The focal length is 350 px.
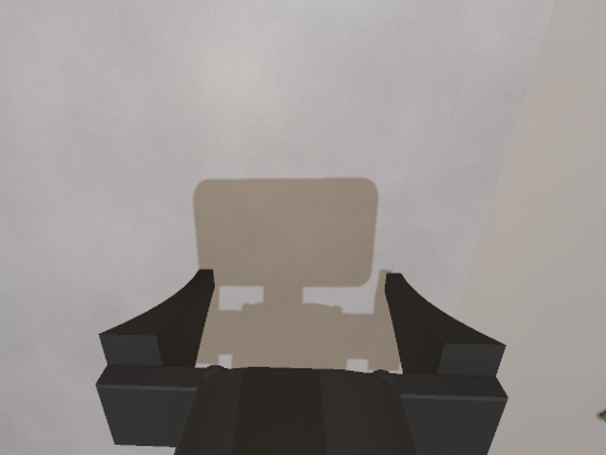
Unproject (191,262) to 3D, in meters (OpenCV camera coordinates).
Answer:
(-0.044, 0.013, 0.135)

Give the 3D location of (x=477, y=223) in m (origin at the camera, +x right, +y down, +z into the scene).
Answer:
(0.062, -0.002, 0.127)

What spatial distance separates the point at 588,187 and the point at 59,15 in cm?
18.0

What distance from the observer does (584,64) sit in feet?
0.346

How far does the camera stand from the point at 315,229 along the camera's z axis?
129 mm

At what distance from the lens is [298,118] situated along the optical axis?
0.112m

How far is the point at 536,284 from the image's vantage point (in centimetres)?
13.8

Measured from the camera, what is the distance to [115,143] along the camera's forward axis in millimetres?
116

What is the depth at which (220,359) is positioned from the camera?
6.12 inches

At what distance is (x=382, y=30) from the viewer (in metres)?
0.101

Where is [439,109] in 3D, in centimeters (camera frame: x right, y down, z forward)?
(4.3, -3.8, 11.1)

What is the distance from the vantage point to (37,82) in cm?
10.8

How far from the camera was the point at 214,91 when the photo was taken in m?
0.109
